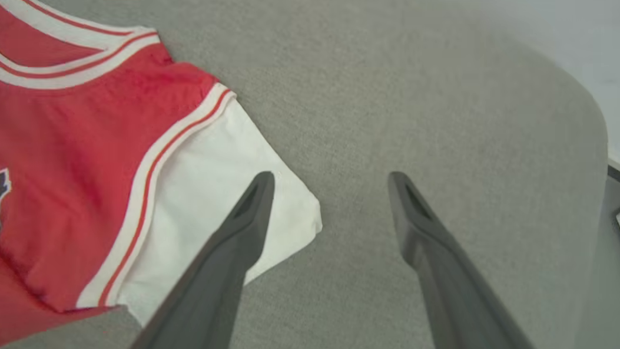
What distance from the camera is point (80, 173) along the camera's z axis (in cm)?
18.6

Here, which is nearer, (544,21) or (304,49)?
(304,49)

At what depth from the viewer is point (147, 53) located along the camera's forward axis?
216 millimetres

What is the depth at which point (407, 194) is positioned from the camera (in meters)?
0.093

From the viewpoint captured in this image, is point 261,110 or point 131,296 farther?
point 261,110

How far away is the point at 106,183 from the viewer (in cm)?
18.5

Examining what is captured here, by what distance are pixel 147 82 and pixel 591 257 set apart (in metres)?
0.434

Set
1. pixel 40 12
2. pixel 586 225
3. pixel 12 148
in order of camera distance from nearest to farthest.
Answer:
pixel 12 148
pixel 40 12
pixel 586 225

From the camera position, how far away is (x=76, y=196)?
184mm

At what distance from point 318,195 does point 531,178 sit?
209 millimetres

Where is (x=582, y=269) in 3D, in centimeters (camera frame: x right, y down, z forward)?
(26.7, 9.4, 26.1)

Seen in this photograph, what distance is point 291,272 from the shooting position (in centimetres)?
21.7

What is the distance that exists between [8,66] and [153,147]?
130mm

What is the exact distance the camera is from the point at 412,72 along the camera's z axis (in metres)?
0.258

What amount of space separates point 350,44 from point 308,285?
0.676 feet

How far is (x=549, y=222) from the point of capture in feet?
0.846

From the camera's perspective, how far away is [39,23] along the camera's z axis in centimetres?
21.6

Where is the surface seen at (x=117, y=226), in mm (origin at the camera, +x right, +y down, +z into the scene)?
(-114, 31, 176)

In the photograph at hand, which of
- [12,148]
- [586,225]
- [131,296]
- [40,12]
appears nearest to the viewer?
[131,296]

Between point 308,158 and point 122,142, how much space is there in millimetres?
128

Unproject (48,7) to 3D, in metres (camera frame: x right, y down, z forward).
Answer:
(-0.204, -0.129, 0.219)

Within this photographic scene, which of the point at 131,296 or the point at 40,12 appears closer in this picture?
the point at 131,296

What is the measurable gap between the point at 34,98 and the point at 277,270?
21.0 centimetres
